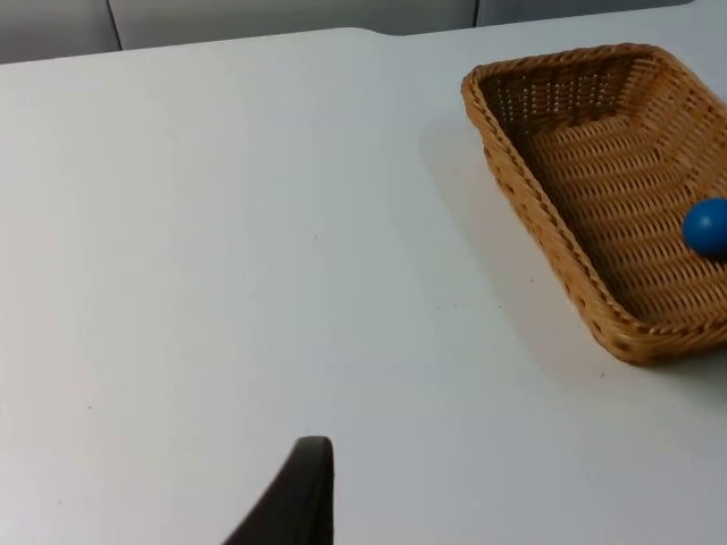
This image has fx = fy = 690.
What's the distance between the basket at column 534, row 204 and the ball at column 707, row 227?
1: 0.134 m
2: 0.067 m
Answer: 1
What's the distance between the surface at column 217, row 35 and the surface at column 237, row 126?
1: 0.289 m
2: 0.191 m
Answer: 2
What's the distance between the surface at column 461, row 351 and the surface at column 402, row 468?
1: 0.146 m
2: 0.064 m
3: 0.096 m
4: 0.042 m
Answer: 3
What's the distance between the surface at column 493, row 35 and the surface at column 602, row 187?
1: 0.129 m
2: 0.258 m
3: 0.064 m
4: 0.032 m
Answer: 2
How far away does the basket at column 534, row 204 sit from the point where this was shot?
1: 0.836 m
2: 0.494 m
3: 1.417 m
Answer: 2
